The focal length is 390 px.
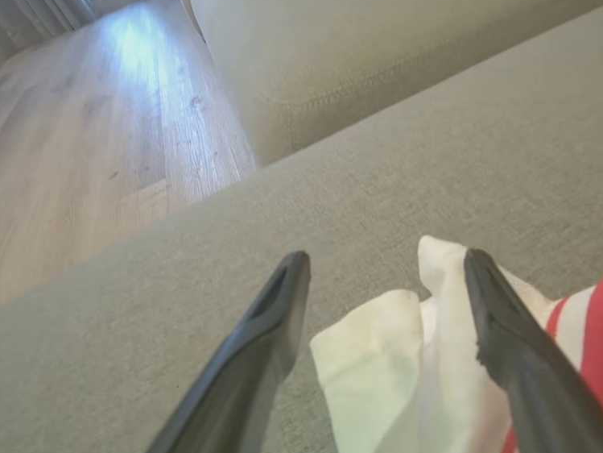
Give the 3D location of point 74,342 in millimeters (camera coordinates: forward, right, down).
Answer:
(224, -114, 60)

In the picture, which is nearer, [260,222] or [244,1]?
[260,222]

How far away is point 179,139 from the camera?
1280mm

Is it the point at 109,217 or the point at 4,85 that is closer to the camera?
the point at 109,217

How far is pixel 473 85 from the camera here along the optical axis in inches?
10.33

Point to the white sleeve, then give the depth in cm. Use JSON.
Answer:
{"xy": [393, 383], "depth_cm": 12.5}

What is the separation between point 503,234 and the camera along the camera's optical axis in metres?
0.16

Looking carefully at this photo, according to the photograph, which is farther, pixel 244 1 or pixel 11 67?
pixel 11 67

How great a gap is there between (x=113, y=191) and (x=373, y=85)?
37.89 inches

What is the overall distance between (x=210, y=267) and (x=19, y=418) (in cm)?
10.6

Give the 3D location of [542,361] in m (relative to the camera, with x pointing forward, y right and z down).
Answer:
(0.062, 0.042, 0.024)

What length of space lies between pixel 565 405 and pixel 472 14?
48.1 cm

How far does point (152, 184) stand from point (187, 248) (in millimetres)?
968

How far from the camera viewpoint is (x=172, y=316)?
0.676 ft

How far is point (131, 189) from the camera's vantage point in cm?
116.9

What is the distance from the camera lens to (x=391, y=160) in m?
0.23

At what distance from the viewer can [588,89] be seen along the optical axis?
0.20 metres

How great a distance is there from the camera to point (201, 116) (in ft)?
4.41
